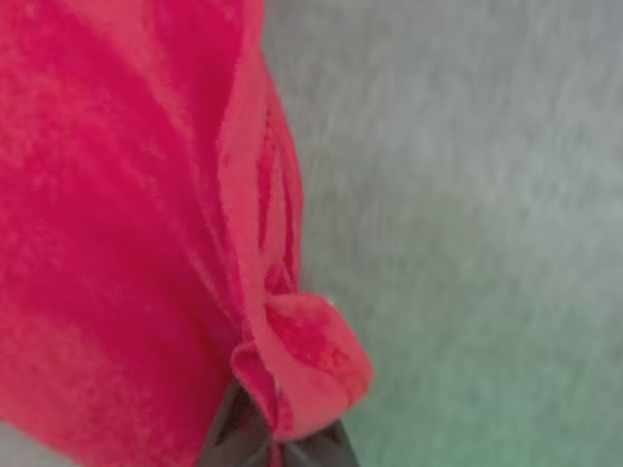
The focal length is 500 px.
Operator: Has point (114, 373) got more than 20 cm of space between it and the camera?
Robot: no
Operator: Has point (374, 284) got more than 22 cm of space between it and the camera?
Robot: no
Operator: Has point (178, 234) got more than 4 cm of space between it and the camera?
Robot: yes
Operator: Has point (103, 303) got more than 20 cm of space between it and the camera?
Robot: no
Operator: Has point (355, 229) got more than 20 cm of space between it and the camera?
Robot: no
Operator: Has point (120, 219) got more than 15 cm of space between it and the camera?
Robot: no
